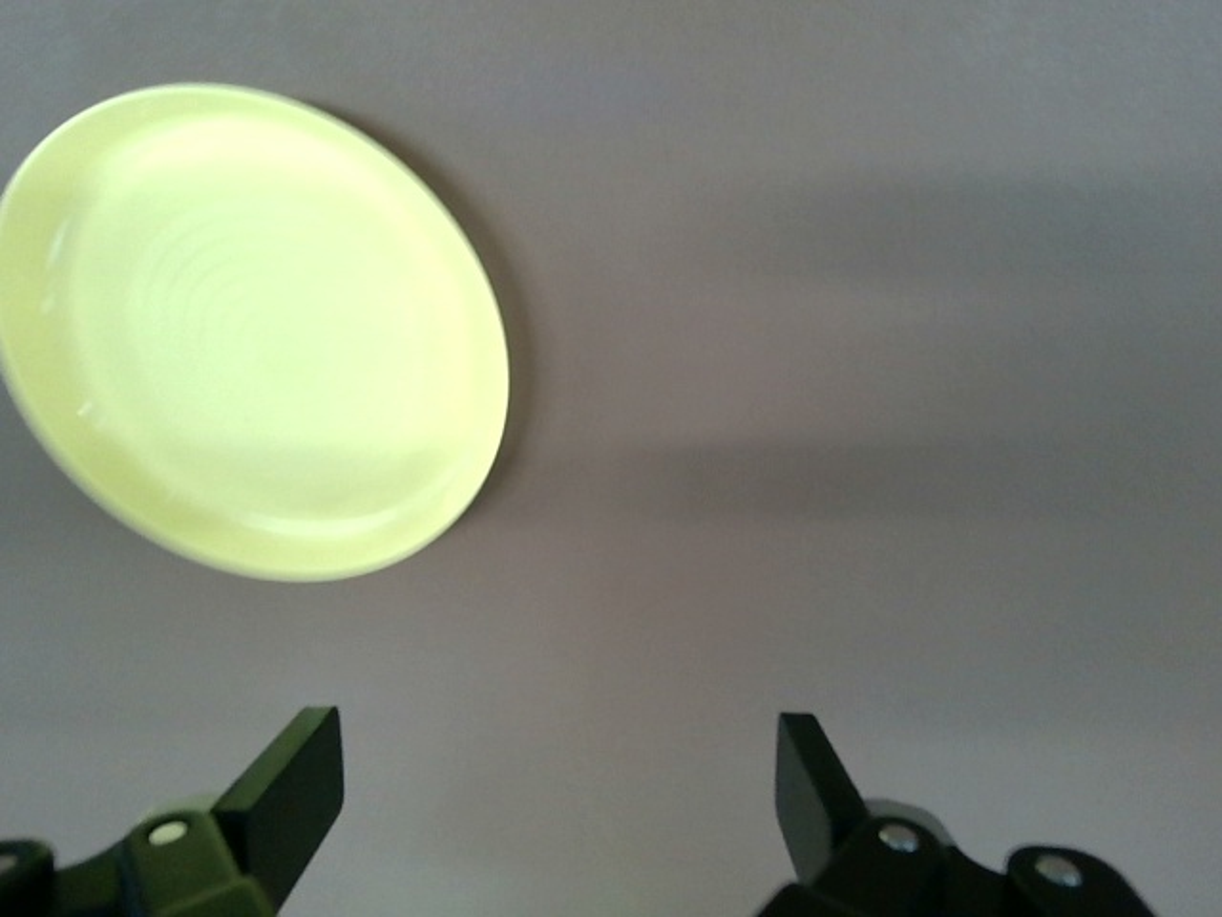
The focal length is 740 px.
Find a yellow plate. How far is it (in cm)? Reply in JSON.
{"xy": [252, 339], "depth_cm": 27.6}
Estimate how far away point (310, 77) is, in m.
0.243
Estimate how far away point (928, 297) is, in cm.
27.1
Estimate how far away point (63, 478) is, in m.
0.307
